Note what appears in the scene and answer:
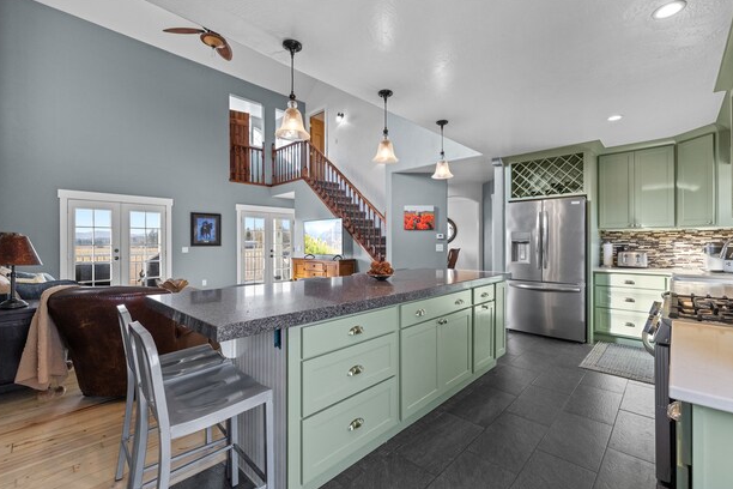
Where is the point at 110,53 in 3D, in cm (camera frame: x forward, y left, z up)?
(594, 446, 333)

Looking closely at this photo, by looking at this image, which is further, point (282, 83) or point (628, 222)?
point (282, 83)

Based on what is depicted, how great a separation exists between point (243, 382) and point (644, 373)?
350 centimetres

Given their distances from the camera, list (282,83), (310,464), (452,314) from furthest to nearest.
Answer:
1. (282,83)
2. (452,314)
3. (310,464)

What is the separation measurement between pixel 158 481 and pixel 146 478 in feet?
2.47

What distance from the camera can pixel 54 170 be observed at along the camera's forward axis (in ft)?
17.6

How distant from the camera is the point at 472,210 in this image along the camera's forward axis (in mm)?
8157

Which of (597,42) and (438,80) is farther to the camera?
(438,80)

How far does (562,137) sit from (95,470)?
15.8ft

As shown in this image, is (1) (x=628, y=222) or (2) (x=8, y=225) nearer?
(1) (x=628, y=222)

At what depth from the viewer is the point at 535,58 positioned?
222 cm

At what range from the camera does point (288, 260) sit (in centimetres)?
855

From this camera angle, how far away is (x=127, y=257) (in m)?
6.08

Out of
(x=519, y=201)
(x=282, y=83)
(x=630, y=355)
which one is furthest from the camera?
(x=282, y=83)

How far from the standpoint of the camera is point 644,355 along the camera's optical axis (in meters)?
3.50

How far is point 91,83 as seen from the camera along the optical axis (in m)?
5.74

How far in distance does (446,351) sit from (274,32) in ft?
7.62

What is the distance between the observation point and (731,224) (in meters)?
3.28

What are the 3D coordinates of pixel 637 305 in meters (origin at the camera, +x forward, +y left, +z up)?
(3.75, -3.04, -0.68)

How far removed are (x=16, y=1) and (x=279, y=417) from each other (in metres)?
7.43

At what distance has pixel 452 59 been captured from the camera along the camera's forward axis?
2.26 meters

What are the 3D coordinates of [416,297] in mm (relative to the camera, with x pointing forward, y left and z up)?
(2042, -303, -324)

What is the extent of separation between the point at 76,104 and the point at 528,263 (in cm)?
742
